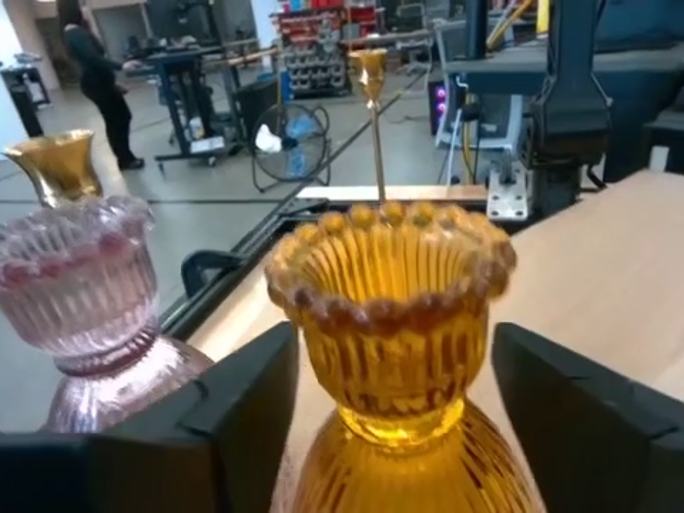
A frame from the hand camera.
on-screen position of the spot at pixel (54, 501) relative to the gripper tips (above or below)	Below.
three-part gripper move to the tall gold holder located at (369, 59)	Left 0.0 cm / up 8.2 cm / forward 31.5 cm.
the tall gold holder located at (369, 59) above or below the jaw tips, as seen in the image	Above.
